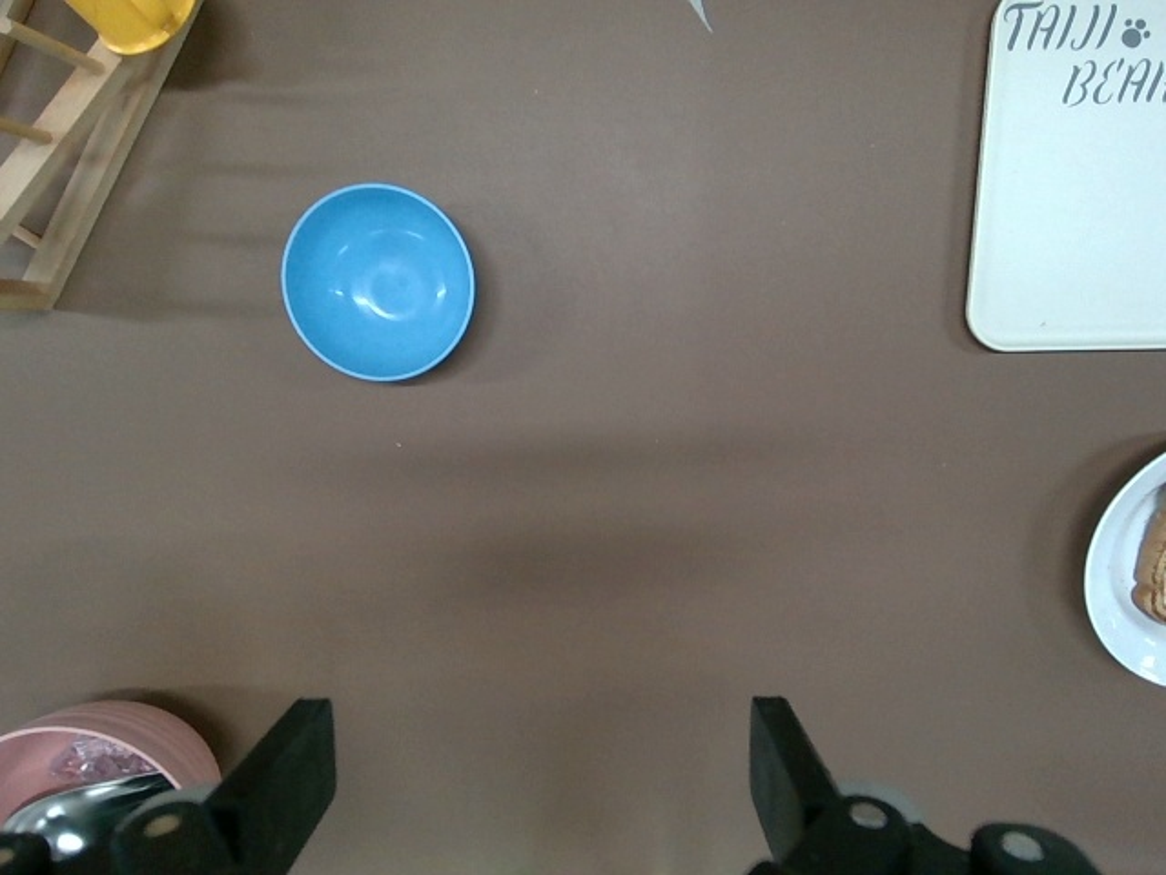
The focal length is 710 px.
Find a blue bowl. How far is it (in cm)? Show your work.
Pixel: (378, 272)
Endpoints: (378, 185), (378, 380)
Size in pixels = 380 − 185 = 195 px
Real size ≈ 13.4 cm
Depth = focal length × real size / size in pixels = 710 × 13.4 / 195 = 48.8 cm
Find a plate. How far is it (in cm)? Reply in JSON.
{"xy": [1132, 637], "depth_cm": 58.3}
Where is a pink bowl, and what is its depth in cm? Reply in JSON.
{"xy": [139, 728], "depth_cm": 53.7}
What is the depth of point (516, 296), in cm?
53.9
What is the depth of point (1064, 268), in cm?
53.6
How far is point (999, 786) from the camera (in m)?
0.62
